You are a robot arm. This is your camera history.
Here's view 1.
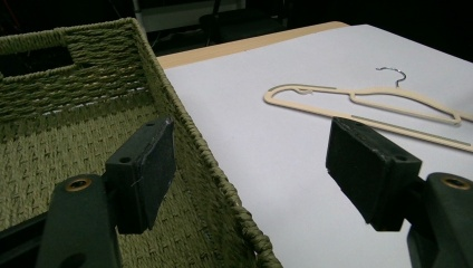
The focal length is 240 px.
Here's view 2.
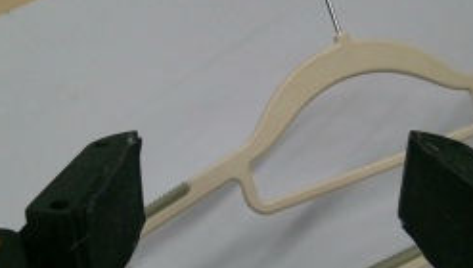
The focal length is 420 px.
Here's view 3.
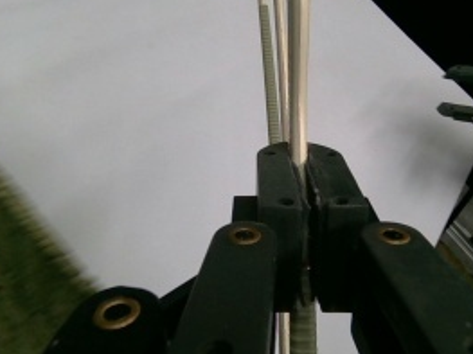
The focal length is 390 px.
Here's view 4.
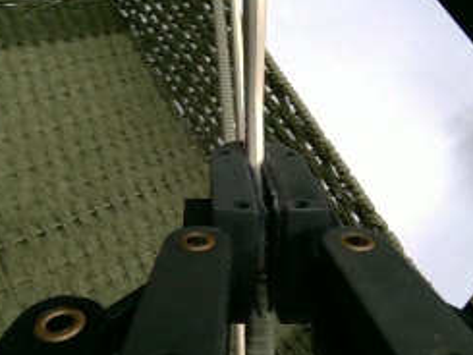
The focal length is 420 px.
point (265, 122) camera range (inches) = 11.3
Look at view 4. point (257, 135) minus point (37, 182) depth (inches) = -6.6
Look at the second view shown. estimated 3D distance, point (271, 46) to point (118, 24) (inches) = 5.5
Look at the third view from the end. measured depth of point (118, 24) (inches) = 15.0
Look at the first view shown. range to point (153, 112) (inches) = 14.1
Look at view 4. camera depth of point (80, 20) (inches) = 14.2
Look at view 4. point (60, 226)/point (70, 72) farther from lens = point (70, 72)
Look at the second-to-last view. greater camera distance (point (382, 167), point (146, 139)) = point (382, 167)
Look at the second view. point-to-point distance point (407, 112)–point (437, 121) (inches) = 0.9
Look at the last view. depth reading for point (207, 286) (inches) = 2.5
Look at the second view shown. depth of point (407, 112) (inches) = 12.3
